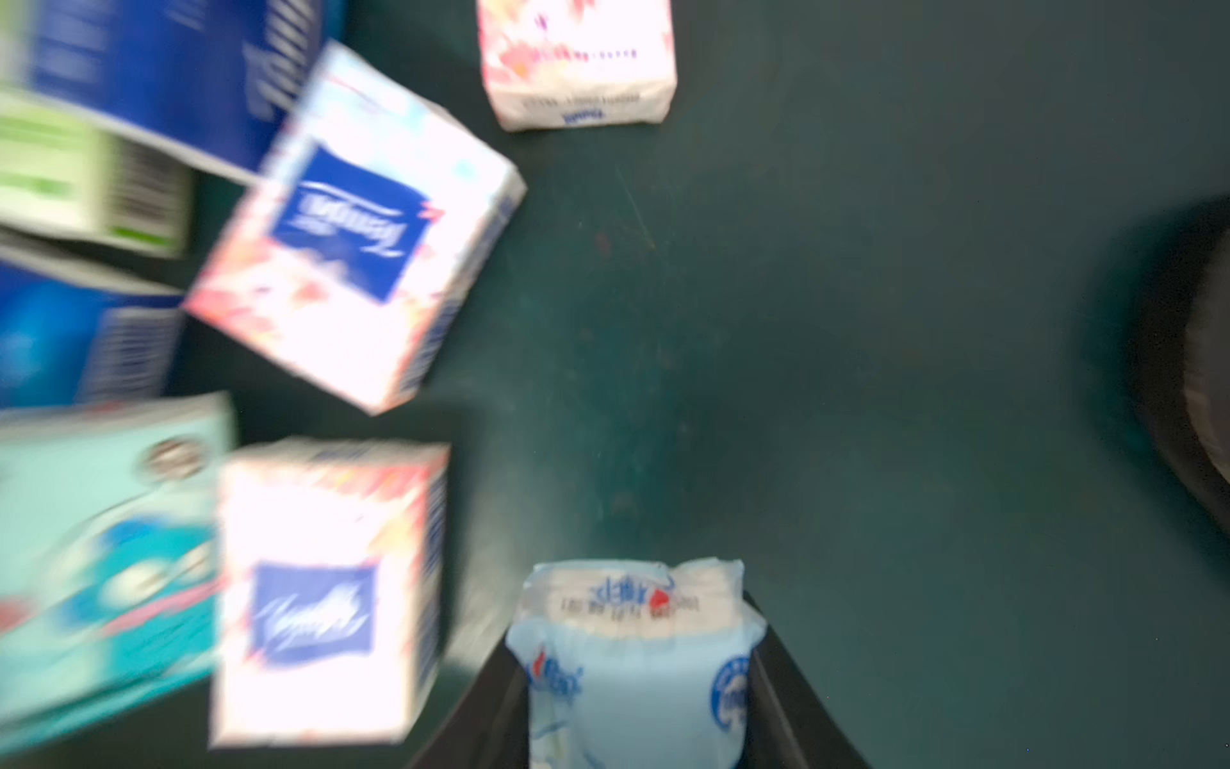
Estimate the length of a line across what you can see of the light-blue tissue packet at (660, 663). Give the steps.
True span ≈ 3.7 cm
Edges: (521, 663), (749, 663)
Apparent span = 749 − 521 = 228 px
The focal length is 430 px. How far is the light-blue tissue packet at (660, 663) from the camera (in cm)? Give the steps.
Depth = focal length × true span ÷ apparent span = 430 × 3.7 ÷ 228 = 7.0 cm
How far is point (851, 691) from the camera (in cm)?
18.3
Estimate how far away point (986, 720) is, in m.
0.19
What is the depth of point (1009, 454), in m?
0.19
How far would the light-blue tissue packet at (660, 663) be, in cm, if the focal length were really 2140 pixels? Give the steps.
Depth = focal length × true span ÷ apparent span = 2140 × 3.7 ÷ 228 = 34.7 cm
